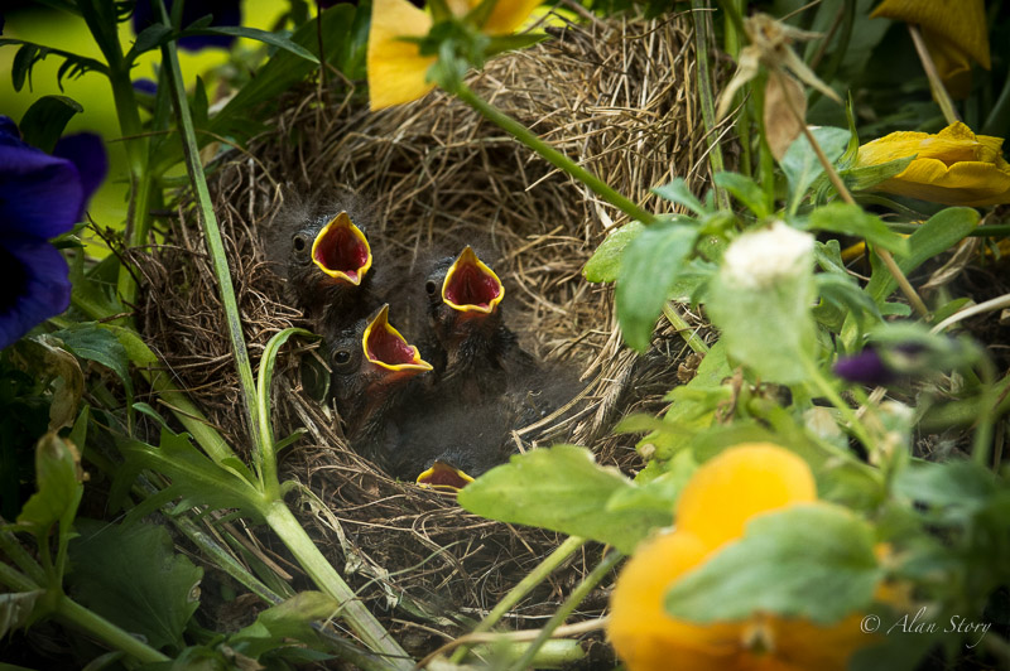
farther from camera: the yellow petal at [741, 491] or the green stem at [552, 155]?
The green stem is deeper.
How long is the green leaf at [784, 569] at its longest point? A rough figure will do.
It's 0.03 meters long.
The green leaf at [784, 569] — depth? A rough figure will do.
The green leaf at [784, 569] sits about 0.15 meters away.
